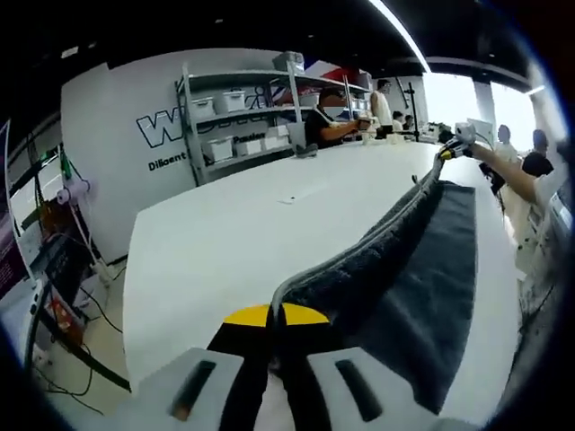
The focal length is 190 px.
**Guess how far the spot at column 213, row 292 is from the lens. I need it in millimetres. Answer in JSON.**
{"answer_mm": 251}

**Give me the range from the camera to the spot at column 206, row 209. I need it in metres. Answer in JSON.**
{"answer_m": 0.577}

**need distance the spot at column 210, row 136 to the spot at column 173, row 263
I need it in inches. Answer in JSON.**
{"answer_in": 101.0}

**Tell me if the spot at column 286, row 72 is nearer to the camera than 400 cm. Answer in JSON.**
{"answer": true}

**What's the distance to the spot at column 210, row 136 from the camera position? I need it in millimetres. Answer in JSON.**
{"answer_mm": 2416}

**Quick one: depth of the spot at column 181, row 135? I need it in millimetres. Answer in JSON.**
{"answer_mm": 2121}

